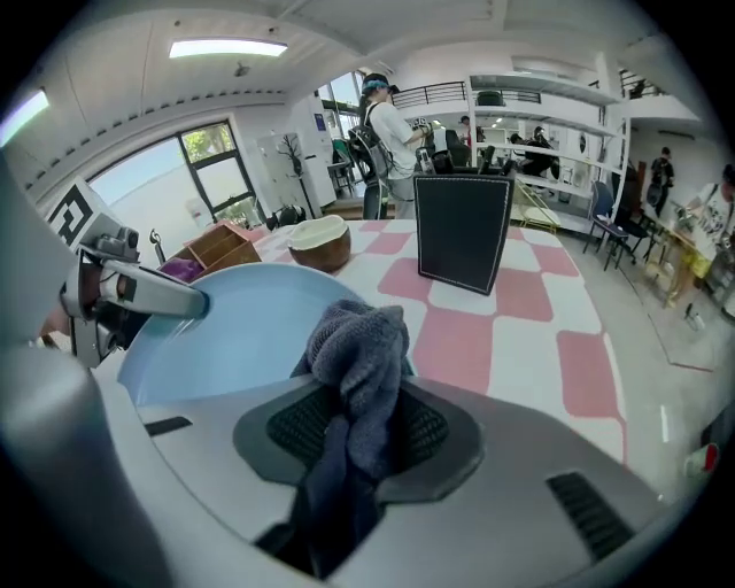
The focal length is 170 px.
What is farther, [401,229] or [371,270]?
[401,229]

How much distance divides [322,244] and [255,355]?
6.08 inches

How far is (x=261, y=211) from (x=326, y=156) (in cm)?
189.9

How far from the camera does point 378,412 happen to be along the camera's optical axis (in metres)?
0.081

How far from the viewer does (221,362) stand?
138 millimetres

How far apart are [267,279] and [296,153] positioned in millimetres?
3513

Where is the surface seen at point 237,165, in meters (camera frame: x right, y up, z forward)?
(-2.264, 2.202, 2.270)

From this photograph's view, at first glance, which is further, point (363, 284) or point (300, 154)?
point (300, 154)

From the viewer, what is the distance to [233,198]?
2.418m

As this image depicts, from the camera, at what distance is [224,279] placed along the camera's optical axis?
0.465ft

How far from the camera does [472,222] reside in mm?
129

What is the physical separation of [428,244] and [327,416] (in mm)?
177

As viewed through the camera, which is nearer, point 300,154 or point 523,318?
point 523,318

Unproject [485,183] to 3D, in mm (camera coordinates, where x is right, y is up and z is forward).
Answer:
(91, 81, 103)

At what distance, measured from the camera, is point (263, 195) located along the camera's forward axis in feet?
8.592

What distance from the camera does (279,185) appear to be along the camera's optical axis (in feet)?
8.181

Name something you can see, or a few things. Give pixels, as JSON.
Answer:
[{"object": "dark blue cloth", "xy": [358, 341]}]

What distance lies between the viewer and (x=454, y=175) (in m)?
0.117
